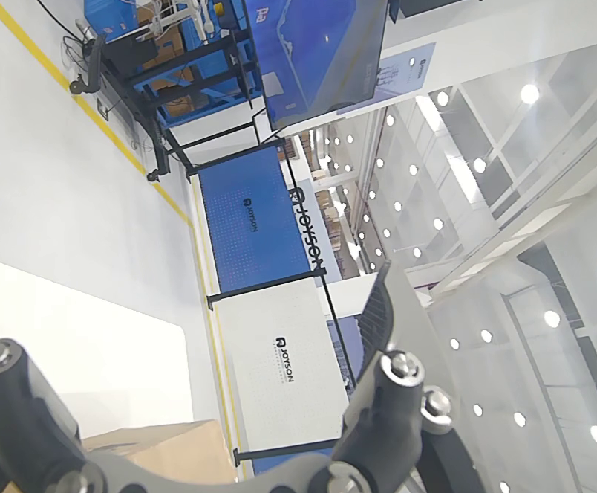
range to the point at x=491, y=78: 15 feet
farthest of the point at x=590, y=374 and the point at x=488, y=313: the point at x=488, y=313
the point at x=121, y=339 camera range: 2 feet
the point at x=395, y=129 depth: 21 feet
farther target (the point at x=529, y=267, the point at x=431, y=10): the point at x=529, y=267
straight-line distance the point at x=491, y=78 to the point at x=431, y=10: 6 feet
